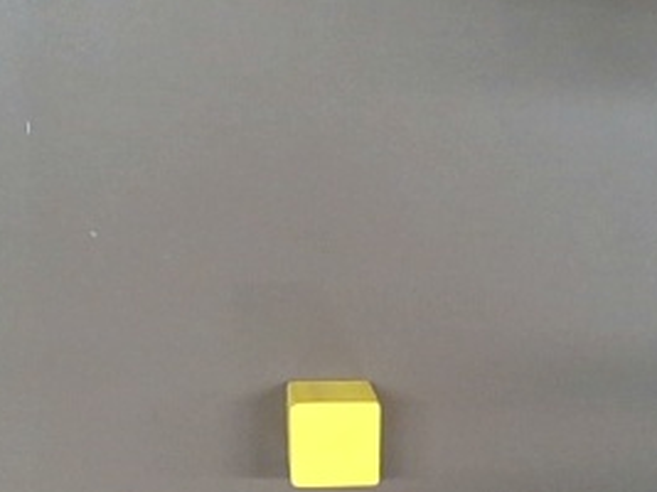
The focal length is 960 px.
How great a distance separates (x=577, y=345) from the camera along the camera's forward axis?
22.57 inches

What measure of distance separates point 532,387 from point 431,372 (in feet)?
0.20

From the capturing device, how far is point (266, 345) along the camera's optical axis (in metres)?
0.56

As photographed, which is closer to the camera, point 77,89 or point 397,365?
point 77,89

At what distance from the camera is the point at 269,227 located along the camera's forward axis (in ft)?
1.80

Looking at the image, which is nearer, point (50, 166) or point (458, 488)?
point (50, 166)

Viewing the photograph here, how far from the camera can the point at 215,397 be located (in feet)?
1.84

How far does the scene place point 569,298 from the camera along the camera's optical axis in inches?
22.42

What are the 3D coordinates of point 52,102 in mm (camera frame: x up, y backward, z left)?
(79, -531, 153)

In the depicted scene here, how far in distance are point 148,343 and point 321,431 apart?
0.383ft

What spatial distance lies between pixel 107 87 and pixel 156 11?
1.91 inches

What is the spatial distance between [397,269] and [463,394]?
87 mm

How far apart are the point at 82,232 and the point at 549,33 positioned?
28.2cm

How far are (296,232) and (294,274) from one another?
0.02 m

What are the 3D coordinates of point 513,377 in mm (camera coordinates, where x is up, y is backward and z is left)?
(-79, -573, -110)

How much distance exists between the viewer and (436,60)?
0.55 metres

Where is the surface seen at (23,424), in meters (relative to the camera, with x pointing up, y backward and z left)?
(-0.107, -0.554, 0.183)

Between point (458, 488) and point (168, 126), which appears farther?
point (458, 488)

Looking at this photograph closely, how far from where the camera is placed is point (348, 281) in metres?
0.56

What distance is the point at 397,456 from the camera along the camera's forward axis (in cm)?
57.5

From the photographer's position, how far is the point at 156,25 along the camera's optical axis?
0.53 metres
